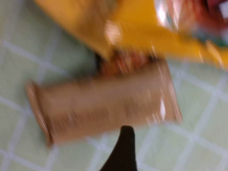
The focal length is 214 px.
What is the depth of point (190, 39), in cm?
15.2
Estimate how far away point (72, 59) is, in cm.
20.0
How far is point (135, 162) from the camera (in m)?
0.079
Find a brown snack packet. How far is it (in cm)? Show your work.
Position in the image: (103, 104)
Edge pixels: (34, 114), (174, 89)
Size in pixels = sqrt((174 - 34)**2 + (114 - 89)**2) = 142 px
Actual size ~ 12.9 cm
Depth = focal length * actual size / size in pixels = 214 * 12.9 / 142 = 19.4 cm
